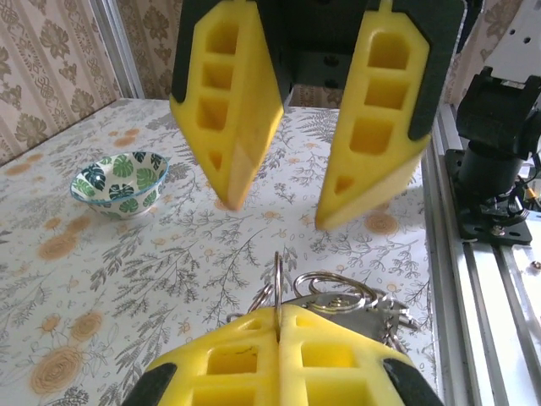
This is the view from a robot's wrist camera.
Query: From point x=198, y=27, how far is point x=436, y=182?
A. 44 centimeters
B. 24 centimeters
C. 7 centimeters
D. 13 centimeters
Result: A
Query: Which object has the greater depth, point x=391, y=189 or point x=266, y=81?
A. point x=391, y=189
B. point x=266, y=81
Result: B
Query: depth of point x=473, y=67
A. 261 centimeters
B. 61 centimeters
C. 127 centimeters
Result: B
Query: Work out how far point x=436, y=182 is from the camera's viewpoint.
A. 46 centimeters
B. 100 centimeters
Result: A
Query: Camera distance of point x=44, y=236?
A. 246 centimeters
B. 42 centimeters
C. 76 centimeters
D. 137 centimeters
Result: B
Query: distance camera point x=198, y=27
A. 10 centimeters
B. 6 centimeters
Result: A
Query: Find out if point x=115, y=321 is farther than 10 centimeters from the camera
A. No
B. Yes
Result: B
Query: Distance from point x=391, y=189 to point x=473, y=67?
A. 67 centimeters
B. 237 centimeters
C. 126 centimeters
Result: A
